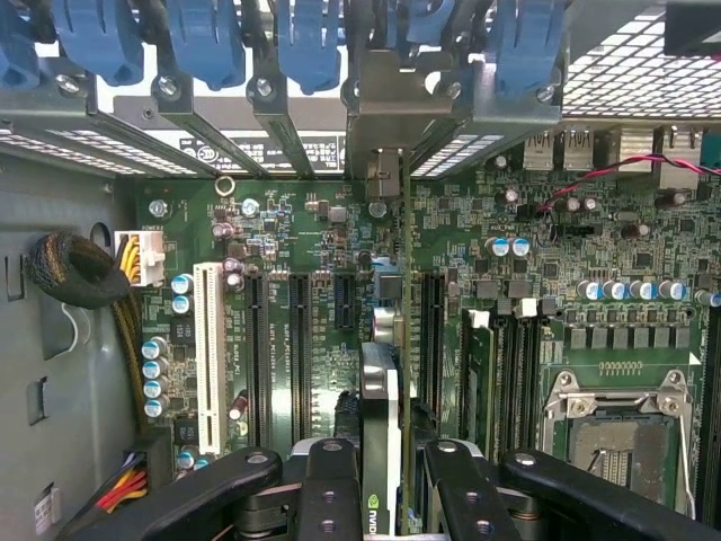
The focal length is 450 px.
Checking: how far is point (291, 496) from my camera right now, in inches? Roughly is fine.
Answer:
4 inches
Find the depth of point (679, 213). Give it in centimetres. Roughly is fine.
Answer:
21 centimetres
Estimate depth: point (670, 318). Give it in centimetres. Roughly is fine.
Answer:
21 centimetres
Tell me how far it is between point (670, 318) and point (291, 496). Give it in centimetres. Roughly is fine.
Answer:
21 centimetres
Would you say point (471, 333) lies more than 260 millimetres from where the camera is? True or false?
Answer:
False
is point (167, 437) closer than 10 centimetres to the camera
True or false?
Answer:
False
